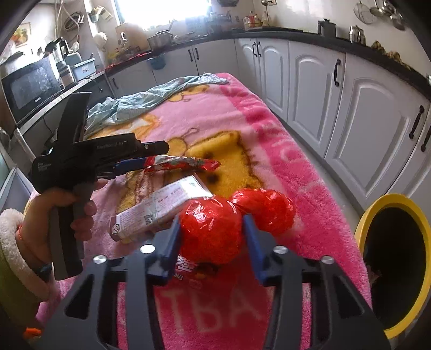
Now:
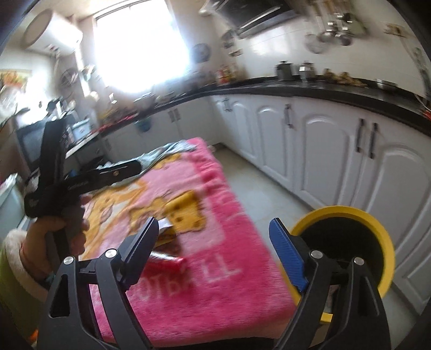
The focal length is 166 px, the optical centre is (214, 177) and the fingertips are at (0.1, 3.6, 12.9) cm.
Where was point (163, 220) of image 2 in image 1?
[190, 181]
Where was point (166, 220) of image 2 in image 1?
[194, 180]
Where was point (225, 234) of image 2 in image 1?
[302, 217]
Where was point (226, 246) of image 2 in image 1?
[306, 240]
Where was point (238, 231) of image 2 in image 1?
[321, 216]
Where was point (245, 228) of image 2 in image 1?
[330, 210]
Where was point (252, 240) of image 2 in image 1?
[342, 234]
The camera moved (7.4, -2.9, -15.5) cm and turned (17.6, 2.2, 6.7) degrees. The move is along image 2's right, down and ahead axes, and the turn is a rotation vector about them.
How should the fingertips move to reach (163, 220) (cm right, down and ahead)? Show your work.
In image 1: (190, 181)
Lens distortion: too large to triangulate
Depth ≈ 31.8 cm
Right of the camera ≈ -10.3 cm
Down from the camera ≈ 8.9 cm
Offset = (right, down, depth) - fingertips = (-10.3, 8.9, 31.8) - (0.1, 3.6, 12.9) = (-10.4, 5.3, 18.9) cm
Would closing now pinch that exact spot? no
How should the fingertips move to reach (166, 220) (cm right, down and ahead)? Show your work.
In image 1: (194, 180)
Lens distortion: too large to triangulate
Depth ≈ 31.9 cm
Right of the camera ≈ -9.8 cm
Down from the camera ≈ 8.8 cm
Offset = (right, down, depth) - fingertips = (-9.8, 8.8, 31.9) - (0.1, 3.6, 12.9) = (-9.9, 5.2, 19.0) cm
Would closing now pinch that exact spot? no
